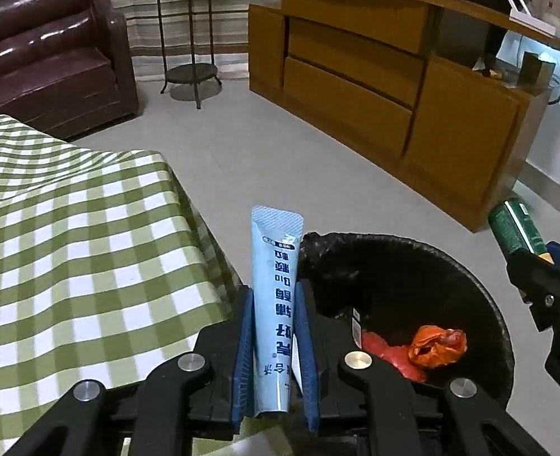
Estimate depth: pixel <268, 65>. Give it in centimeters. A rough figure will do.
~147 cm.
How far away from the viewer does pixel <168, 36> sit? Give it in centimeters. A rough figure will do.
~159 cm.
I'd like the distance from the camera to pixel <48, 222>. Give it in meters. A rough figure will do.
~0.20 m.
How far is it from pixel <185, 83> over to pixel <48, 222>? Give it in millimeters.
~1631 mm.
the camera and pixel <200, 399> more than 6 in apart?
No.
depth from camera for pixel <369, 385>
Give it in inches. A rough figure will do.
~3 in.
